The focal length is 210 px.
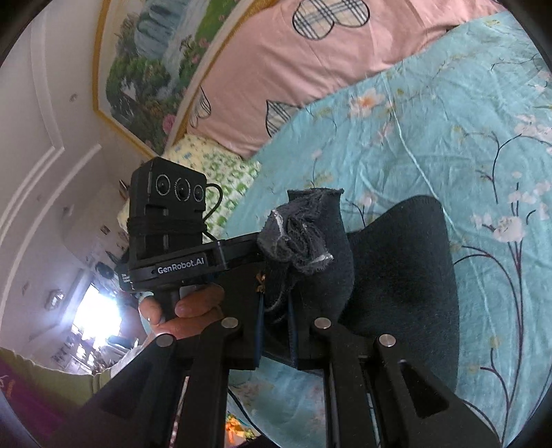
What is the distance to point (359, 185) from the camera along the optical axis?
27.6 centimetres

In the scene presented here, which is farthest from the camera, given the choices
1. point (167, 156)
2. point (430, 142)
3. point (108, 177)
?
point (108, 177)

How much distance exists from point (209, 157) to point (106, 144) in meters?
1.976

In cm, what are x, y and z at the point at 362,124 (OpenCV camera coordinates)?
(17.8, -20.7, 36.5)

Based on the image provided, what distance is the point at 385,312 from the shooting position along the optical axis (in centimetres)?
12.1

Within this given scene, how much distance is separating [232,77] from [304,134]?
319mm

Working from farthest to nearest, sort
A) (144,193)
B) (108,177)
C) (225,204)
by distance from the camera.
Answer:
(108,177), (225,204), (144,193)

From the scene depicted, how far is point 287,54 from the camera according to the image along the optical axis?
1.464 ft

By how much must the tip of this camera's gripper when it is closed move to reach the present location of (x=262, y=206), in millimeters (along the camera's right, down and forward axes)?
(-29, -87, 394)

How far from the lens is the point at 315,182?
0.382 m

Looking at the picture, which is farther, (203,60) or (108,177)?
(108,177)

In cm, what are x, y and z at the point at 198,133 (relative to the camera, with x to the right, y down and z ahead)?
(-33.1, -41.0, 82.1)

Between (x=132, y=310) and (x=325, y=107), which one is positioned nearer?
(x=325, y=107)

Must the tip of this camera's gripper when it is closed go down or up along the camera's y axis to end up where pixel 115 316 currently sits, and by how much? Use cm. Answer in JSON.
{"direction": "down", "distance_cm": 131.9}

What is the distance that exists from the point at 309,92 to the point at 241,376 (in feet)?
2.214

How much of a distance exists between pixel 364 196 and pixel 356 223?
0.043 meters

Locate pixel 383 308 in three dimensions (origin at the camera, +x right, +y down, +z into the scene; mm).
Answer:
(74, 55, 124)

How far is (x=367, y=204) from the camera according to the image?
241 mm

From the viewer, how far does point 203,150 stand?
82.6cm

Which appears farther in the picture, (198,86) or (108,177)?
(108,177)

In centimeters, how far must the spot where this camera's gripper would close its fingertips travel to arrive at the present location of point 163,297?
9.5

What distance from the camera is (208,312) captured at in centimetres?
15.2

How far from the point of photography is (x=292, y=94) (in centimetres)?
55.3

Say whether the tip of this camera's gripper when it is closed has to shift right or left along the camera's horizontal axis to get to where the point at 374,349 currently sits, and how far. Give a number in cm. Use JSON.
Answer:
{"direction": "right", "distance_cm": 3.7}

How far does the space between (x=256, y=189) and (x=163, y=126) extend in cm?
105.6

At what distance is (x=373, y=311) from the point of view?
0.128 meters

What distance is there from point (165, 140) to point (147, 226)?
148.9 centimetres
